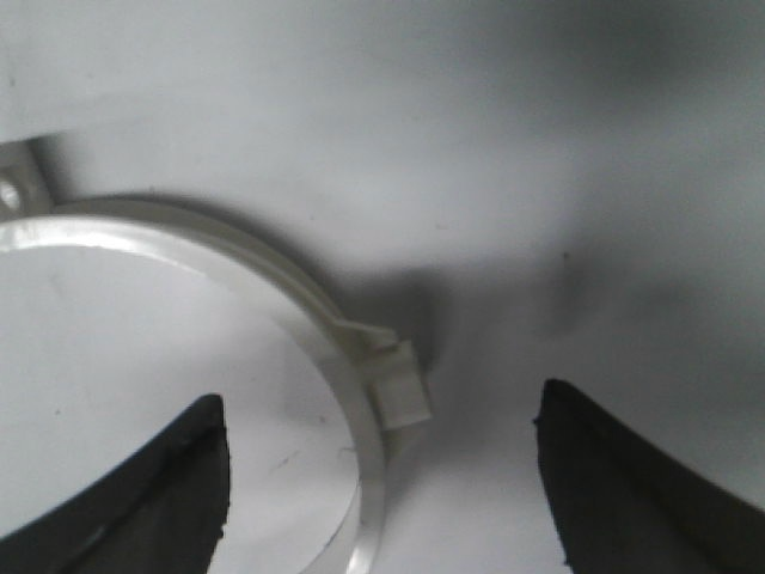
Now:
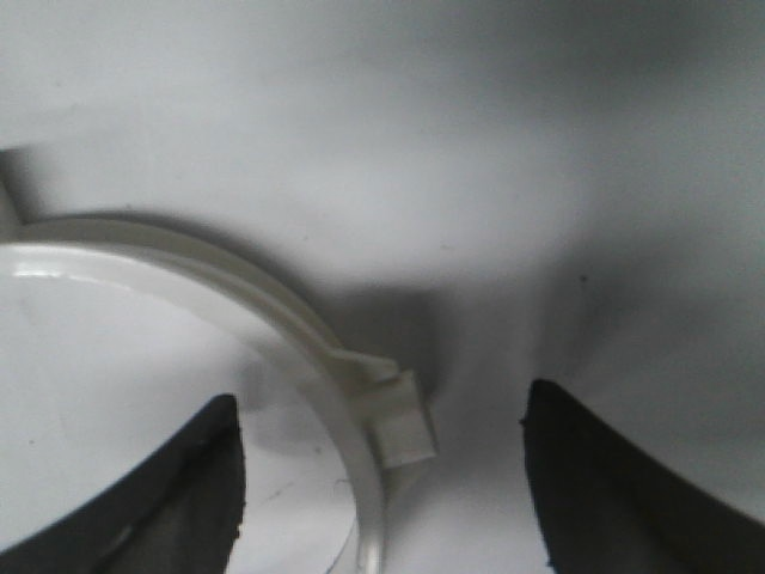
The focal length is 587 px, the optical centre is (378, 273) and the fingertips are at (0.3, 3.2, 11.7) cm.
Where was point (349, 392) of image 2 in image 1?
[353, 359]
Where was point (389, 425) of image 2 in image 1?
[389, 388]
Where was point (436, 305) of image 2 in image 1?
[436, 285]
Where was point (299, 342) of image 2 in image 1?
[307, 311]
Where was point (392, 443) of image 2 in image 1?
[392, 405]
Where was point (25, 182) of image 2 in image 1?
[58, 166]
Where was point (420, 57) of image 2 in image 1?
[418, 52]
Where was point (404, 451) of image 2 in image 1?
[403, 413]
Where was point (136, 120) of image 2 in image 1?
[159, 108]
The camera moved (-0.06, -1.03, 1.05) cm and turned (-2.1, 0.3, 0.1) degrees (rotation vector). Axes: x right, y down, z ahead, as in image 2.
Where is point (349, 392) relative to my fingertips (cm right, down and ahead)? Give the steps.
Same point in image 1: (353, 359)
Lens distortion: small
Corrected for the turn = (353, 359) rotated by (2.1, -0.3, -0.1) degrees = (350, 337)
Parallax in y = 337 - 392 = -55 px
Pixels from centre = 337 - 273 = 64 px
Depth = (focal length * move down - pixels from centre * move ahead) / parallax = (587 * (-1.03) - 64 * 1.05) / (-55) = (-604.61 - 67.2) / (-55) = -671.81 / (-55) = 12.2 cm
Right of the camera = (x - centre x) * depth / focal length = (349 - 378) * 12.2 / 587 = -0.6 cm
Down from the camera = (y - centre y) * depth / focal length = (392 - 273) * 12.2 / 587 = 2.5 cm
From the fingertips = (right, down, depth) - fingertips = (-0.6, 2.5, 12.2) - (0.3, 3.2, 11.7) = (-0.9, -0.7, 0.5) cm
Is that point where the fingertips would close? maybe
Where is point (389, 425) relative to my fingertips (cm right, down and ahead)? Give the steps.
Same point in image 1: (389, 388)
Lens distortion: small
Corrected for the turn = (389, 388) rotated by (2.1, -0.3, -0.1) degrees = (386, 366)
Parallax in y = 366 - 425 = -59 px
Pixels from centre = 366 - 273 = 93 px
Depth = (focal length * move down - pixels from centre * move ahead) / parallax = (587 * (-1.03) - 93 * 1.05) / (-59) = (-604.61 - 97.65) / (-59) = -702.26 / (-59) = 11.9 cm
Right of the camera = (x - centre x) * depth / focal length = (389 - 378) * 11.9 / 587 = 0.2 cm
Down from the camera = (y - centre y) * depth / focal length = (425 - 273) * 11.9 / 587 = 3.1 cm
From the fingertips = (right, down, depth) - fingertips = (0.2, 3.1, 11.9) - (0.3, 3.2, 11.7) = (-0.1, -0.1, 0.2) cm
Is that point where the fingertips would close? yes
